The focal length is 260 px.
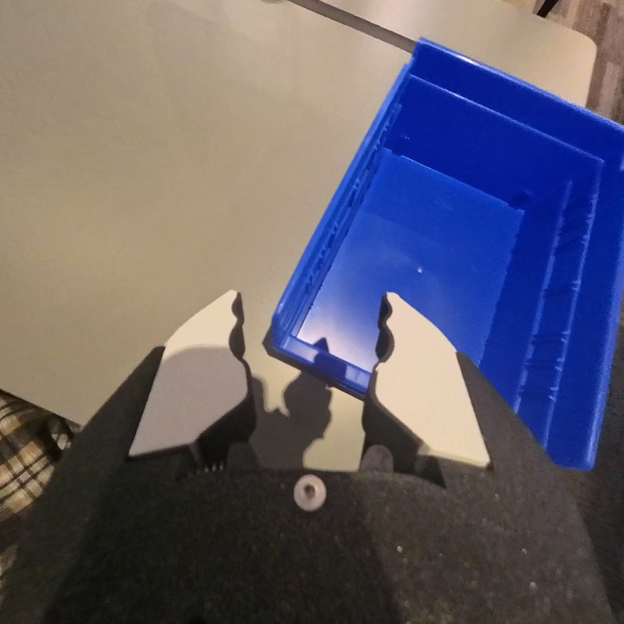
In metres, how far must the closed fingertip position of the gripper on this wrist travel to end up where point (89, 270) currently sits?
0.252

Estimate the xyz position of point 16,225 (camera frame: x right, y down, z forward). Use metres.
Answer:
(-0.298, -0.087, 0.264)

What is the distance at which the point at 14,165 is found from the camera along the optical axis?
27.8cm

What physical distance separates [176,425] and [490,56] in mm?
584

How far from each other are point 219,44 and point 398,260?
36.5 cm

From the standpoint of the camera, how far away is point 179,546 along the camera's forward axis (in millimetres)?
42

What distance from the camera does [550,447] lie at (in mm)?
179

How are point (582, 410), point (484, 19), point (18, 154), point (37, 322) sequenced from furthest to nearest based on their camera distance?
point (484, 19) → point (18, 154) → point (37, 322) → point (582, 410)

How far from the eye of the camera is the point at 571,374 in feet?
0.618

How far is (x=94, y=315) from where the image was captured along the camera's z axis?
0.251 metres

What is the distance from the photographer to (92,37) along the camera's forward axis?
0.325 meters

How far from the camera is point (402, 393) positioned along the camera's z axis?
0.074 metres

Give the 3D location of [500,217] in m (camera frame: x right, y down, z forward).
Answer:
(0.226, -0.113, 0.313)

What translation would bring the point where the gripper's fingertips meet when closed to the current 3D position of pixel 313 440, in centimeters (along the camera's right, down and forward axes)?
(0.2, 12.8, 9.9)

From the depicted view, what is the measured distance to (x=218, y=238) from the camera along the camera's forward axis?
0.280m

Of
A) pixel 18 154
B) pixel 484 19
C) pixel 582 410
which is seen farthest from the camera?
pixel 484 19

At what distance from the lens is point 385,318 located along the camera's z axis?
0.113 meters

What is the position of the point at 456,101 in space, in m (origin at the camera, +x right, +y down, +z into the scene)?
(0.141, -0.204, 0.254)

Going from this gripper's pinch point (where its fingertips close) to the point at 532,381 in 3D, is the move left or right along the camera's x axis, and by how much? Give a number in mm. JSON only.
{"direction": "right", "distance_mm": 178}

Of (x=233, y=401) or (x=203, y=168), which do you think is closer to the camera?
(x=233, y=401)

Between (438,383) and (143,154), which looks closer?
(438,383)

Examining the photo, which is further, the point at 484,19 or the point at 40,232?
the point at 484,19

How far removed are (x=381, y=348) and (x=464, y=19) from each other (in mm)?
570

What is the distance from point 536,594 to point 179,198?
348mm

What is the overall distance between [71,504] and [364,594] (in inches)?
2.18

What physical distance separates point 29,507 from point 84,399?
16.4 centimetres

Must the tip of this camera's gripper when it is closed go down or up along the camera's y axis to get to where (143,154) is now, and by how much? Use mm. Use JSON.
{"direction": "up", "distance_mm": 167}
